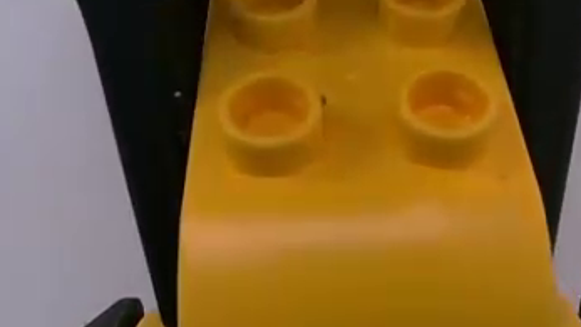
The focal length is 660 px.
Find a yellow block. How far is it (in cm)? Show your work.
Location: (367, 287)
Edge pixels: (182, 223), (543, 213)
Size in pixels = sqrt((543 - 182)^2 + (223 - 213)^2) = 361 px
Actual size ≈ 3.4 cm
Depth = focal length * actual size / size in pixels = 660 * 3.4 / 361 = 6.2 cm
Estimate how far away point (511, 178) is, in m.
0.064
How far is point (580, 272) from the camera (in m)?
0.117
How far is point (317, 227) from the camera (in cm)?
6.0
